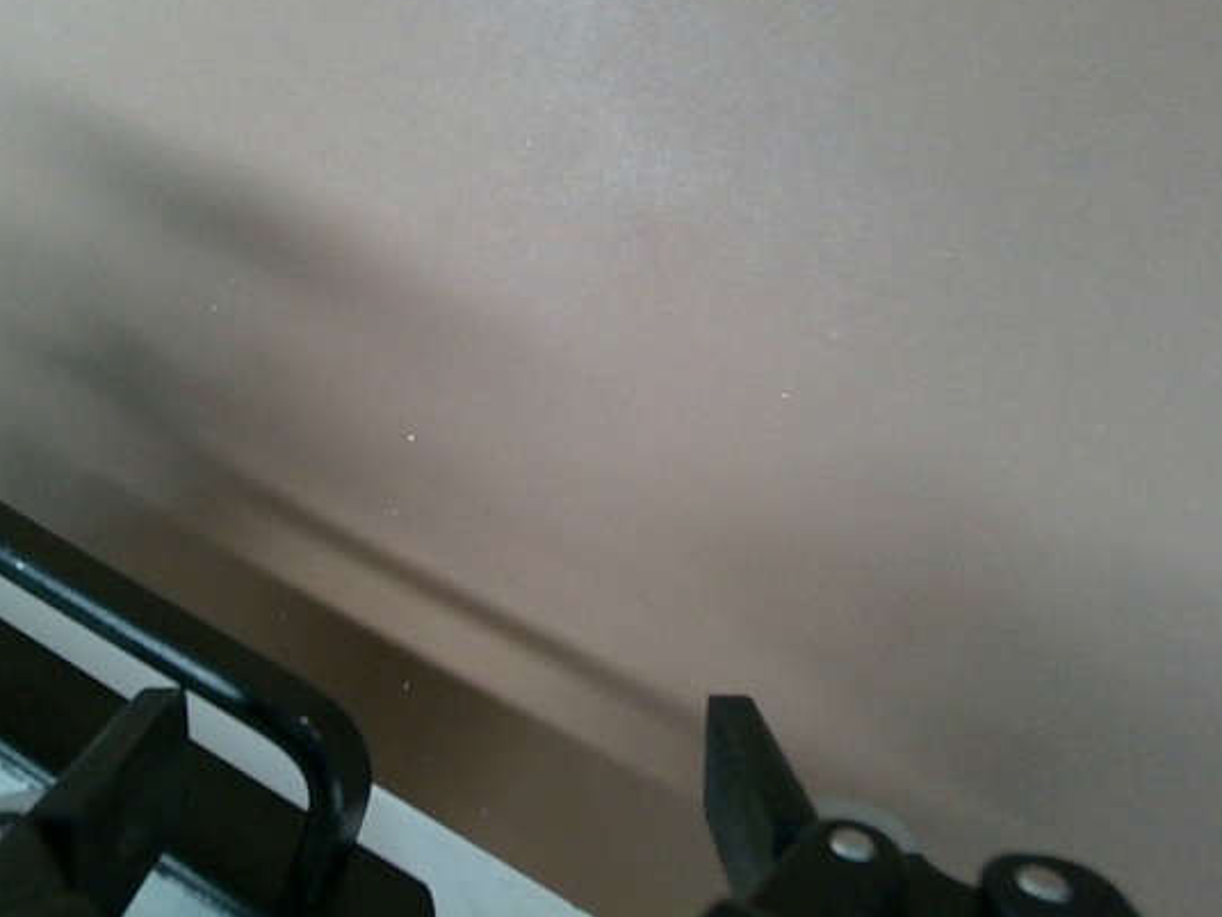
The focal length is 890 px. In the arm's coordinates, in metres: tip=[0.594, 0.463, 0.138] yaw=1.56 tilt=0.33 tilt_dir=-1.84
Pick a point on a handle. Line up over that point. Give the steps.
Handle: pixel (121, 639)
Going straight down, the gripper lands at: (606, 556)
Gap right in the picture ~ -0.065 m
Gap up in the picture ~ 0.012 m (measured parallel to the ground, though from here the point appears below the landing spot)
Picture right, in the arm's axes = (cos(yaw), sin(yaw)) = (cos(1.56), sin(1.56)) = (0.011, 1.000)
Picture up, in the arm's axes = (-sin(yaw), cos(yaw)) = (-1.000, 0.011)
Move = gap right * picture right + gap up * picture up = -0.065 * (0.011, 1.000) + 0.012 * (-1.000, 0.011) = (-0.013, -0.065) m
Target = tip + move = (0.594, 0.463) + (-0.013, -0.065) = (0.581, 0.398) m
Distance to move = sqrt((-0.013)**2 + (-0.065)**2) = 0.066 m
Already lined up (within 0.02 m)? 0.066 >= 0.02, so no
